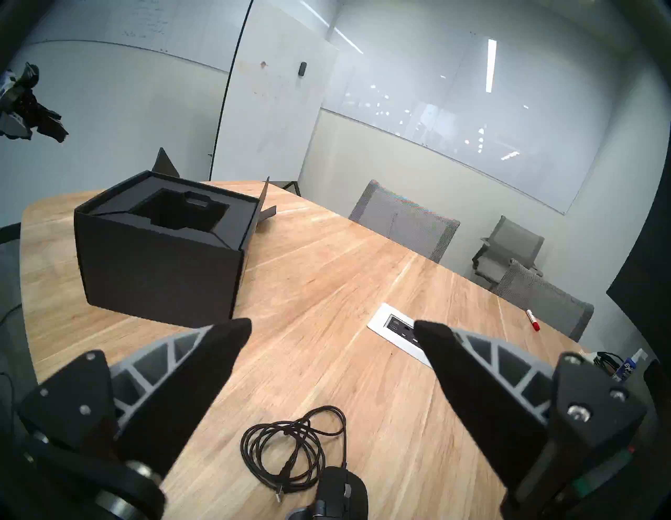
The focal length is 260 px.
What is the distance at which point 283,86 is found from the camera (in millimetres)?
2148

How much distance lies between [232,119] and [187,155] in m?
0.49

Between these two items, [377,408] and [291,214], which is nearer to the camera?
[377,408]

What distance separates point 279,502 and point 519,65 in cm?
308.4

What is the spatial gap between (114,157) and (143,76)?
1.931 feet

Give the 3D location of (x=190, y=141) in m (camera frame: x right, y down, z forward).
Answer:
(-1.163, -0.926, 1.961)

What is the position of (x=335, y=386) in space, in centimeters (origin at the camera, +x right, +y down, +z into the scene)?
(0.5, 19.9, 36.9)

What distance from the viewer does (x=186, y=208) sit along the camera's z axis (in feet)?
1.43

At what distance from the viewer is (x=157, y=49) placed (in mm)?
1346

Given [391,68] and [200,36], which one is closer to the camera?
[200,36]

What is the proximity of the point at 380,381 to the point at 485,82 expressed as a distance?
2.74 m

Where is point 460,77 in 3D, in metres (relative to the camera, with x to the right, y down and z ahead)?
(1.201, -1.644, 2.116)

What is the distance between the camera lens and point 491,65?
196.5cm

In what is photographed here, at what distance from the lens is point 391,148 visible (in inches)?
101.71

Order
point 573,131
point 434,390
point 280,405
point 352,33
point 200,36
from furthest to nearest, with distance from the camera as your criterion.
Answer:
point 352,33 → point 573,131 → point 200,36 → point 434,390 → point 280,405

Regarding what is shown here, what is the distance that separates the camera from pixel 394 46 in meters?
2.30

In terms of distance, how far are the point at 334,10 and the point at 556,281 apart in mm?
3606

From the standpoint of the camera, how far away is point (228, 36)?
1709 millimetres

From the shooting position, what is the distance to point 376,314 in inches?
22.23

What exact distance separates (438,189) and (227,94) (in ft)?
6.70

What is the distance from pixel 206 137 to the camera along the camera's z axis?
2.07 m

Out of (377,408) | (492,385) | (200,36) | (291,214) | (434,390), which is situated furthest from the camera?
(200,36)

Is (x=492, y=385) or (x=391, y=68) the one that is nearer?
(x=492, y=385)
